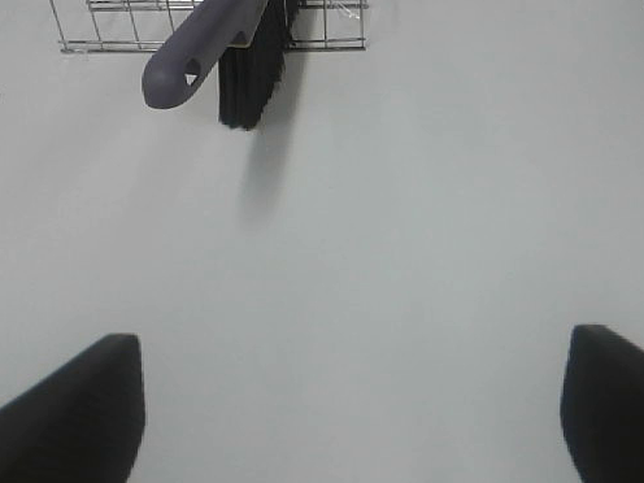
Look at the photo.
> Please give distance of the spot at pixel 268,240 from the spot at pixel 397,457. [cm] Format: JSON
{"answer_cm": 17.9}
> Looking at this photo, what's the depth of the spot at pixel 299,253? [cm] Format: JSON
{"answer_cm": 46.0}
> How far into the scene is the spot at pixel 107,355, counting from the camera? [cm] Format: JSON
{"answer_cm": 10.7}
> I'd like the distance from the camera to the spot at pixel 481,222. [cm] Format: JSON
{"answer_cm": 46.9}
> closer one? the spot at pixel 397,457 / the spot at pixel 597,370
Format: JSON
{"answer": "spot at pixel 597,370"}
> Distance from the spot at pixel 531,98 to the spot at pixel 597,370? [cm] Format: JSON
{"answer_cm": 49.7}
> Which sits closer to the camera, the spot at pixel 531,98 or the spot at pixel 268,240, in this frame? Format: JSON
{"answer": "spot at pixel 268,240"}
